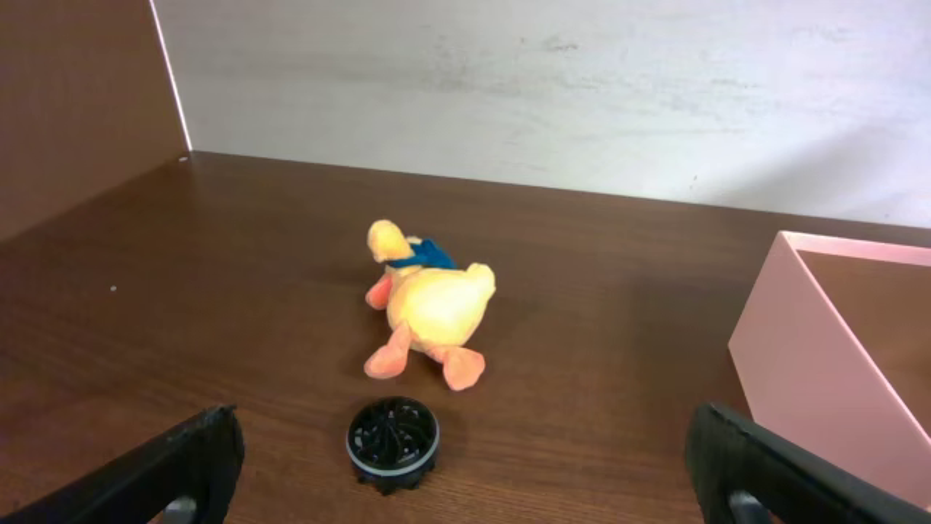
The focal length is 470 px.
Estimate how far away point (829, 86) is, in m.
0.492
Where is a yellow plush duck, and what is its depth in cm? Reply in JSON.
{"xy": [431, 296], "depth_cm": 32.3}
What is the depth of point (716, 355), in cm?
35.8
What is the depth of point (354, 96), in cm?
60.2
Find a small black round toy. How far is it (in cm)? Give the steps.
Location: (393, 437)
Endpoints: (392, 398), (392, 491)
Apparent size = 491 - 398 = 93 px
Physical size ≈ 5.0 cm
Depth = focal length · physical size / apparent size = 470 · 5.0 / 93 = 25.3 cm
